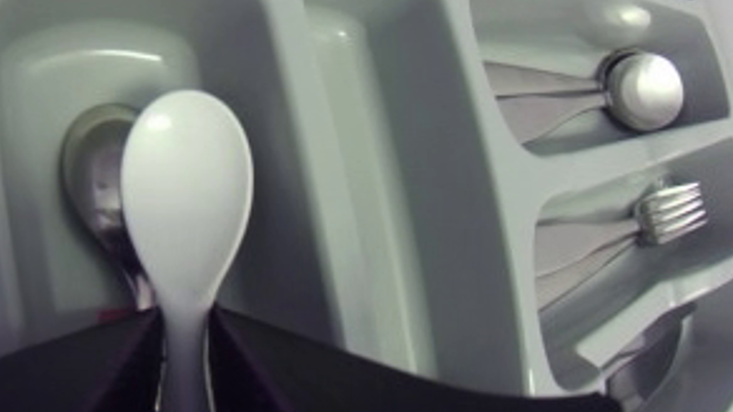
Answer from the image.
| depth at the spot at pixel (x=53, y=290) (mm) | 109 |
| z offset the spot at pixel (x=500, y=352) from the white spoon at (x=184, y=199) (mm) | 30 |
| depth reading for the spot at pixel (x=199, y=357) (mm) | 104 |
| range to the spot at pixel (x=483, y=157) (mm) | 139 |
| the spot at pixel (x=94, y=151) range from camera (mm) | 113 |
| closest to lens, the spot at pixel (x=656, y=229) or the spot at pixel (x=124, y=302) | spot at pixel (x=124, y=302) |
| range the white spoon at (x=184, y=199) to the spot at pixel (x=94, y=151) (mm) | 25 |
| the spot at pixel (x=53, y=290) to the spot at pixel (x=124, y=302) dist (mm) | 16 |
